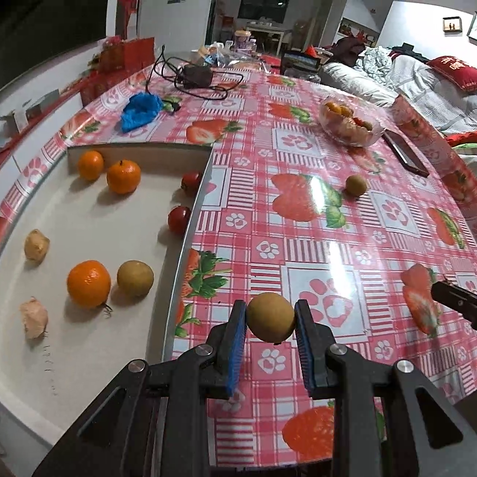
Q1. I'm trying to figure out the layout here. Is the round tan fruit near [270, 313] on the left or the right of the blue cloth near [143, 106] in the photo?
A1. right

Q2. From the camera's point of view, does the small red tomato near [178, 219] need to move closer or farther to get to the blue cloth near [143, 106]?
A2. farther

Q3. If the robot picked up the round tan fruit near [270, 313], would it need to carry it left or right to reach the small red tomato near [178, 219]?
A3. left

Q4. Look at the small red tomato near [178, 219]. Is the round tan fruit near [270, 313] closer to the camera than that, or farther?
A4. closer

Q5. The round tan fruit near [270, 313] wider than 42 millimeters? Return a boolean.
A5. false

